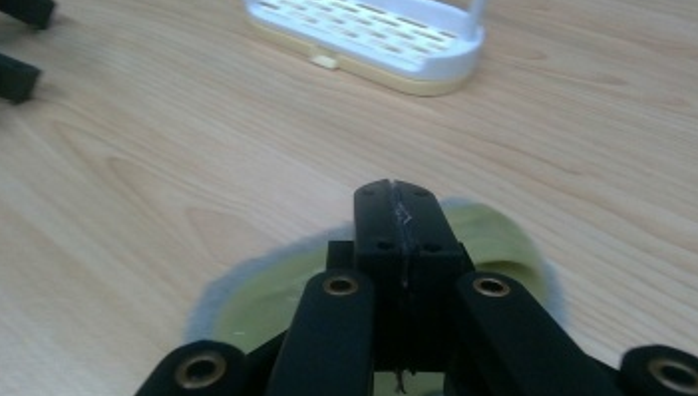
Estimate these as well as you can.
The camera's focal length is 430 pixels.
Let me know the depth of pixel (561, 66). 11.1 inches
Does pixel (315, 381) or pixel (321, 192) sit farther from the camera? pixel (321, 192)
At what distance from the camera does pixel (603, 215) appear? 8.1 inches
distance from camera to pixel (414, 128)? 9.5 inches
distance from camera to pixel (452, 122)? 9.7 inches
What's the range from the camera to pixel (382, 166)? 8.8 inches
